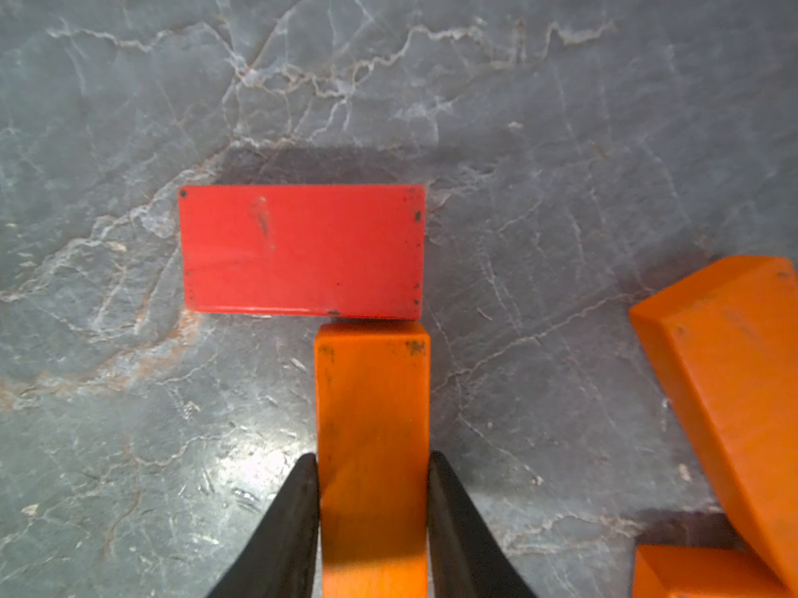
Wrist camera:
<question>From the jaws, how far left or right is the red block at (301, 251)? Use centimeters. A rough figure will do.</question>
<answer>left 2 cm</answer>
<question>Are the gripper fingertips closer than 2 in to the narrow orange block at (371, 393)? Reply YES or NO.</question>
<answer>YES</answer>
